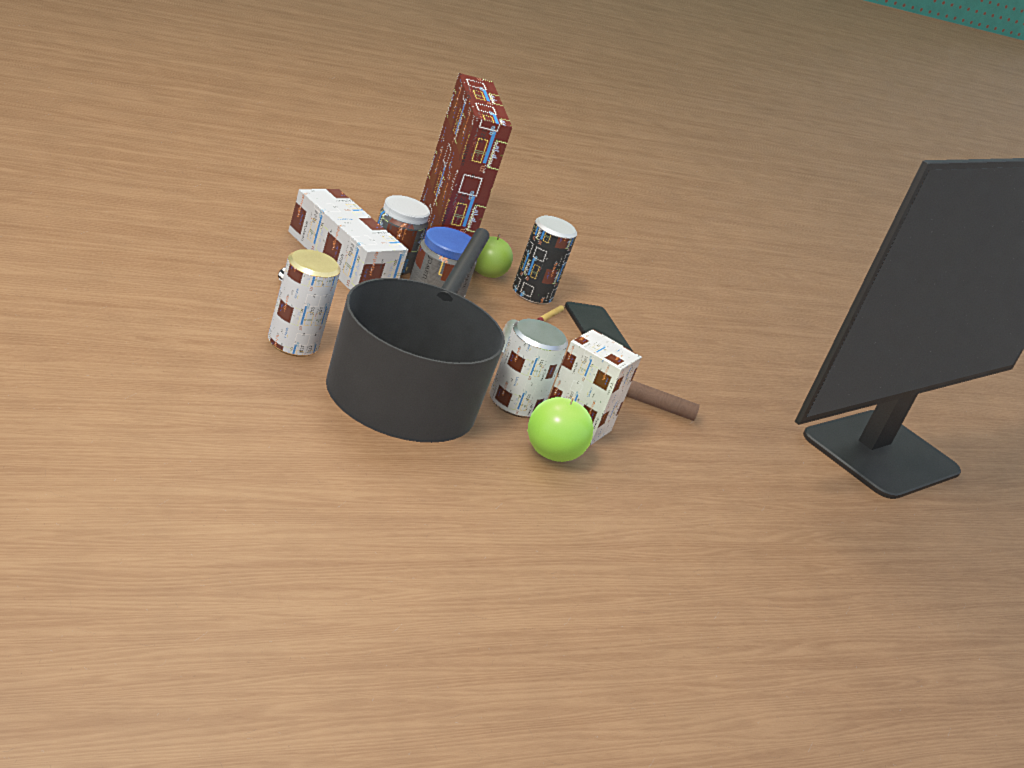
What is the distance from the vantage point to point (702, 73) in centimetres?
364.0

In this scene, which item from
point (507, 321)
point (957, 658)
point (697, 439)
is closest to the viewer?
point (957, 658)

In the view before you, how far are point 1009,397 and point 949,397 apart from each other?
0.156 meters

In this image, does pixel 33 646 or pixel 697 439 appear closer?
pixel 33 646

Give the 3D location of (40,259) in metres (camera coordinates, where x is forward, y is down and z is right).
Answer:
(1.699, -0.157, -0.596)

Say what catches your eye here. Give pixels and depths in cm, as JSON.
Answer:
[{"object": "can", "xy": [303, 302], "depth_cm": 165.0}]

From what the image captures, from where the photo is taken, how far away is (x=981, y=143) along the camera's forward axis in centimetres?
398.2

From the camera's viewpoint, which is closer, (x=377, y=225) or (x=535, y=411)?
(x=535, y=411)

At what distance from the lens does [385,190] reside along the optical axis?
7.365 ft

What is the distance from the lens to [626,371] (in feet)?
5.578

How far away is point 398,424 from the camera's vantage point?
159.3cm

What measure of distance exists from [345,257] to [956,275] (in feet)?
2.726

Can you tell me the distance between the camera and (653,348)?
2044mm

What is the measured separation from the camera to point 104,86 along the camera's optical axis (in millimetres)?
2249

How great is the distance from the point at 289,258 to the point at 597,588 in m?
0.555

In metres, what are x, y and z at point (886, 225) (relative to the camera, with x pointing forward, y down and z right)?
(2.970, -0.350, 0.828)

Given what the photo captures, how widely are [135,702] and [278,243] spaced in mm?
948

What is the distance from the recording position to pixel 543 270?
201.5 centimetres
